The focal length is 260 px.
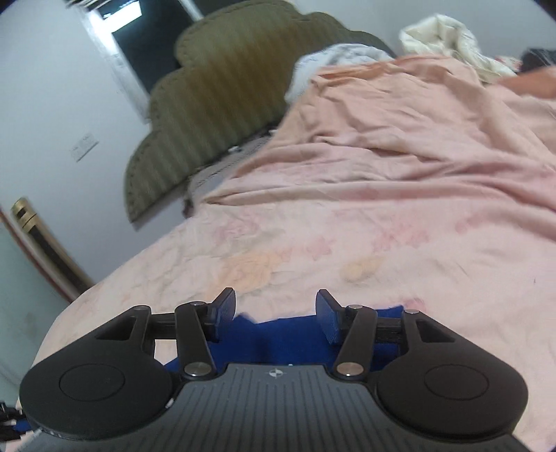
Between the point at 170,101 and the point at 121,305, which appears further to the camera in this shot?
the point at 170,101

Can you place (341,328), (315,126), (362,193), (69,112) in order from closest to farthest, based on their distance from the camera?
(341,328), (362,193), (315,126), (69,112)

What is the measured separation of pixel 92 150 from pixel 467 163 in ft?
5.336

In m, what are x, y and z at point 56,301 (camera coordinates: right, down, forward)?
(-1.457, 0.453, 1.242)

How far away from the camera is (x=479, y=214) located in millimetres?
177

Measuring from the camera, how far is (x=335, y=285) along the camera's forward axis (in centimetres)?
22.6

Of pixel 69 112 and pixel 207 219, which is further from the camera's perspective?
pixel 69 112

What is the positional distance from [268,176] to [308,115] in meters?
0.214

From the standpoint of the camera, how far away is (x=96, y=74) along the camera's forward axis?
104.4 cm

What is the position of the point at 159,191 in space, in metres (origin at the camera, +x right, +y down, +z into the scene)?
(-0.644, -0.237, 1.352)

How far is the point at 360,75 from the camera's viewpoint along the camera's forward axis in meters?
0.485

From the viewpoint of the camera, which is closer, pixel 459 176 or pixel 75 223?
pixel 459 176

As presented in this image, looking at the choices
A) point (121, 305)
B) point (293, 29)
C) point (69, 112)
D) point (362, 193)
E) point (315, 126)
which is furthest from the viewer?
point (293, 29)

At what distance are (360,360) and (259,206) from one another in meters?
0.389

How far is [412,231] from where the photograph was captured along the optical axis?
216 millimetres

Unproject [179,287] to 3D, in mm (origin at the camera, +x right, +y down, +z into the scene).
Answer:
(-148, 83, 383)

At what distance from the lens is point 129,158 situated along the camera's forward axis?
1268mm

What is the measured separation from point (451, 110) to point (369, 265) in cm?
31.4

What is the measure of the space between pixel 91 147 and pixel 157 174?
462 millimetres

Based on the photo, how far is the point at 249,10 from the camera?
1.147 m

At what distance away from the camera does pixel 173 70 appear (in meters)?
1.215

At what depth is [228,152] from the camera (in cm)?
140.4

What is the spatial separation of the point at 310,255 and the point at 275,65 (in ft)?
4.776
